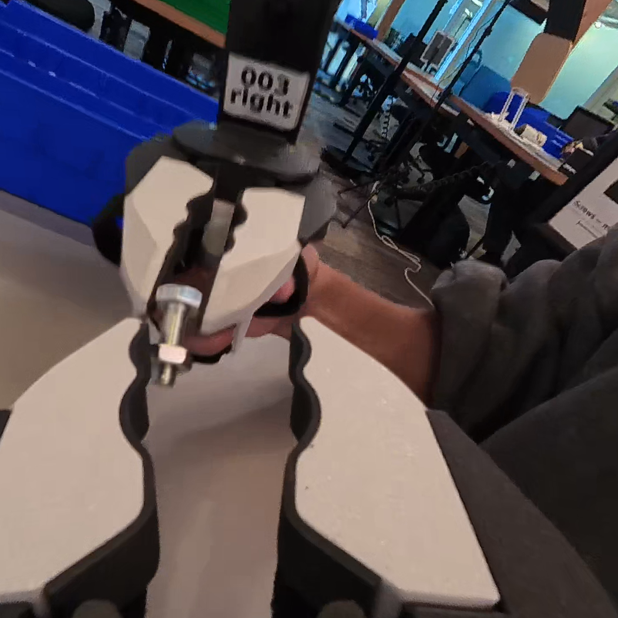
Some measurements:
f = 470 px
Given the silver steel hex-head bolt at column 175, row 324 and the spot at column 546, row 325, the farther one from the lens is the spot at column 546, row 325.
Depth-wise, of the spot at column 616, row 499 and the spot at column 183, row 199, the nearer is the spot at column 183, row 199.
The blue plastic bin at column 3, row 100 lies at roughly 34cm from the camera.
